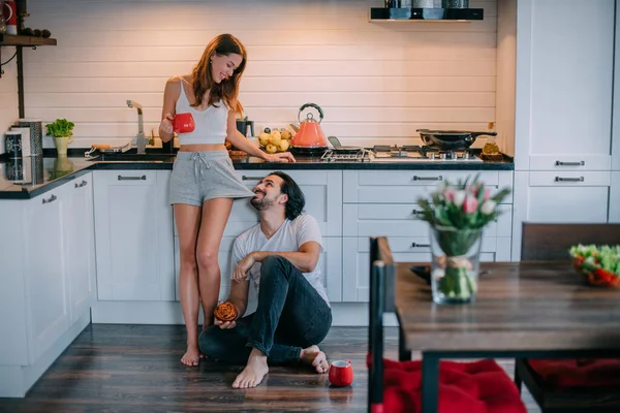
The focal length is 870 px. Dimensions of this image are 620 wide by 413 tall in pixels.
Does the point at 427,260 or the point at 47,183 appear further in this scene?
the point at 427,260

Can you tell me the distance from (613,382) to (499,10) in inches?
111

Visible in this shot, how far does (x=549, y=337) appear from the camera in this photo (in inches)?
83.5

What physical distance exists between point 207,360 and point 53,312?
2.43 feet

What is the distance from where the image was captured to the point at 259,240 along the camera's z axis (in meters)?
4.24

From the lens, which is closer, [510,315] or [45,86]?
[510,315]

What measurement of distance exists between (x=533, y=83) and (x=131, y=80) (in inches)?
89.4

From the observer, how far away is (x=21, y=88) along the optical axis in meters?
5.05

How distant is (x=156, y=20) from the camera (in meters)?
5.00

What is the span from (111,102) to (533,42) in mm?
2408

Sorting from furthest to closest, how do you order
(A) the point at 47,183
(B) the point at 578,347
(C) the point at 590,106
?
1. (C) the point at 590,106
2. (A) the point at 47,183
3. (B) the point at 578,347

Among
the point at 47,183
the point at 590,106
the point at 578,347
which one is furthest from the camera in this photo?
the point at 590,106

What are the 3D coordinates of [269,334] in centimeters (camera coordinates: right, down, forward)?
(-17, 54, 367)

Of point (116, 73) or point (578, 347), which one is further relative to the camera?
point (116, 73)

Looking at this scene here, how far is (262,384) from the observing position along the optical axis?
3.76 m

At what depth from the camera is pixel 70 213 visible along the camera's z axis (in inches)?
163

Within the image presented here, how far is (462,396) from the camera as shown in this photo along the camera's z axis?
2.42 meters

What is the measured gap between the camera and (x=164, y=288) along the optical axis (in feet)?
15.0

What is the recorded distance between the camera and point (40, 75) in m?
5.06

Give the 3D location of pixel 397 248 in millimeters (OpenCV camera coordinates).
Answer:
(452, 217, 4496)

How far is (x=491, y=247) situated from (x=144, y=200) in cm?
182

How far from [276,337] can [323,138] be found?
50.8 inches

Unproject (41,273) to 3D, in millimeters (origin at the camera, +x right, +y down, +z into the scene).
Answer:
(-1152, 286, 3729)
